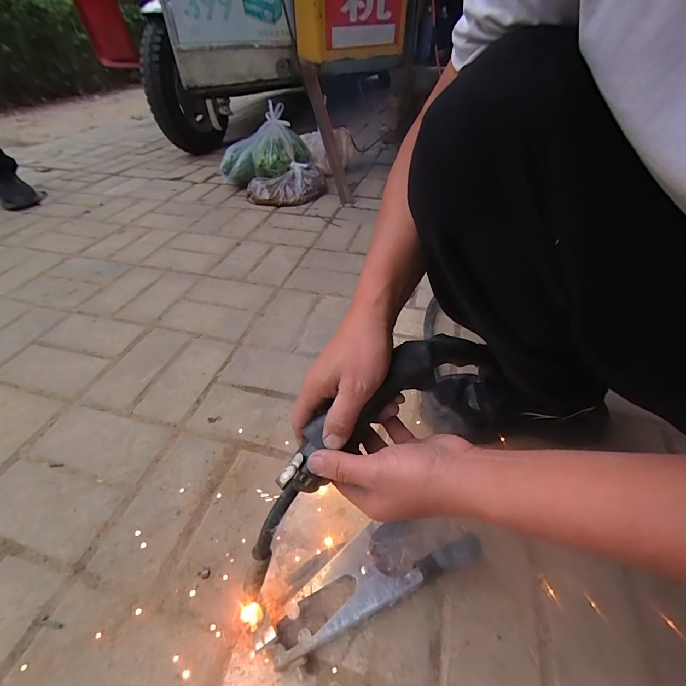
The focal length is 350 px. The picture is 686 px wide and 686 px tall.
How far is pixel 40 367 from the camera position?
2.083 ft

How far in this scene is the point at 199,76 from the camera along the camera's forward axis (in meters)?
1.018

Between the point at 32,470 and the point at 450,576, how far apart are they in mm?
564

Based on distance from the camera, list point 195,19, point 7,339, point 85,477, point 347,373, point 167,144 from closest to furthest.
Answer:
1. point 347,373
2. point 85,477
3. point 7,339
4. point 195,19
5. point 167,144

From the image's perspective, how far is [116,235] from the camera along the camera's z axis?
1010 mm

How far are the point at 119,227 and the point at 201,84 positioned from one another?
1.589 feet

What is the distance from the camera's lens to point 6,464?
1.627ft

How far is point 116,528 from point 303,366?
0.342 metres

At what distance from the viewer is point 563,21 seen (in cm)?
19.5

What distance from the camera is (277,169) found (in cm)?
116.6

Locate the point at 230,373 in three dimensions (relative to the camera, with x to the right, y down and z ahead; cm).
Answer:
(-19.9, 5.5, 62.5)

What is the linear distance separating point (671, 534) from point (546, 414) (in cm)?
29.2

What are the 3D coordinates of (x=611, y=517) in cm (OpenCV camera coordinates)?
(14.9, 9.7, 19.6)

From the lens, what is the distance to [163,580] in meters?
0.393

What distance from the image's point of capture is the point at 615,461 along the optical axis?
0.217 meters

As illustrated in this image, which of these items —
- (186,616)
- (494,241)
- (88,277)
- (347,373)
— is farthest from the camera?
(88,277)

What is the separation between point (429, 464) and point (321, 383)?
0.102 meters

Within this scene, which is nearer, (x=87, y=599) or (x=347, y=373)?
(x=347, y=373)

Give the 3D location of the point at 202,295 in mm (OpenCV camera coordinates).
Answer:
(-316, -106, 791)

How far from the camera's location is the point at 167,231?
102.5cm

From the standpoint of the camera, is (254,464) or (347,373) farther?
(254,464)

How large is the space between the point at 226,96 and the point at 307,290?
0.799 m
